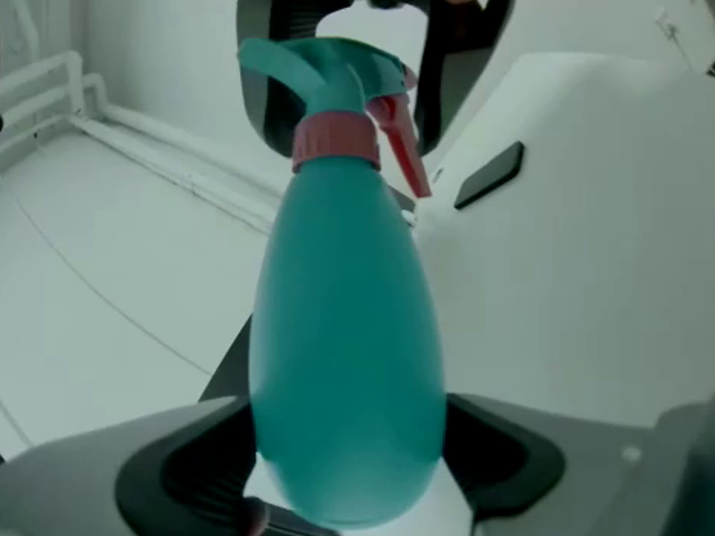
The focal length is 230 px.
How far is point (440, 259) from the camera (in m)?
0.401
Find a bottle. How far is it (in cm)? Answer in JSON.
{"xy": [346, 369], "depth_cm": 6.8}
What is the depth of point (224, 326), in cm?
59.5
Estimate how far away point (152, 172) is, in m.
0.767
